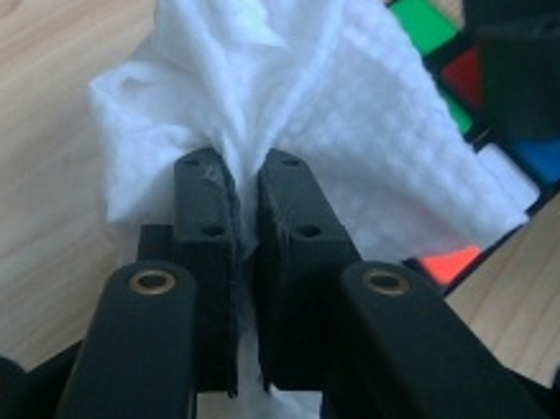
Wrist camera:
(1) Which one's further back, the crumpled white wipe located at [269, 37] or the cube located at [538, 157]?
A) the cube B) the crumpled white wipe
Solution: A) the cube
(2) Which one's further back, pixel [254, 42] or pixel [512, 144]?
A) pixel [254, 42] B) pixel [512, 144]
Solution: B) pixel [512, 144]
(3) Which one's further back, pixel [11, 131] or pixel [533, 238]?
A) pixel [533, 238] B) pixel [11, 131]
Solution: A) pixel [533, 238]
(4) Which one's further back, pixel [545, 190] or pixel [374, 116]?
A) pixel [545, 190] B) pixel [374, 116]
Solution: A) pixel [545, 190]
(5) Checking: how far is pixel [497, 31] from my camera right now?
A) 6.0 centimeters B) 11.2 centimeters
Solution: B) 11.2 centimeters
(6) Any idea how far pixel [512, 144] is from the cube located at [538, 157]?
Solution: 0.6 centimeters
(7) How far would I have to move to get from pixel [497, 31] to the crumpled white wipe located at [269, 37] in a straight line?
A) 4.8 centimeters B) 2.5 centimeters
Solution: A) 4.8 centimeters
